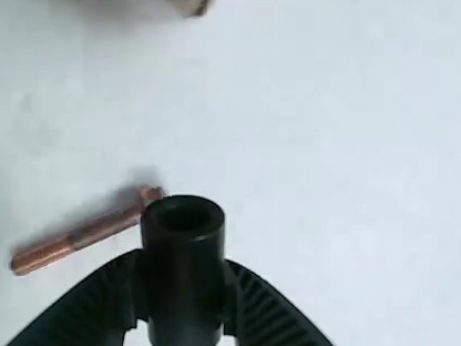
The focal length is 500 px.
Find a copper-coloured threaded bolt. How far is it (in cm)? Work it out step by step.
Position in the image: (30, 260)
Endpoints: (14, 271), (163, 192)
Apparent span = √((163 − 14)² + (271 − 192)²) = 169 px
True span ≈ 7.3 cm
Distance = focal length × true span / apparent span = 500 × 7.3 / 169 = 21.6 cm
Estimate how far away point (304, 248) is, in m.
0.225
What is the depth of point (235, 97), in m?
0.205
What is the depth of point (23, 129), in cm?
20.4
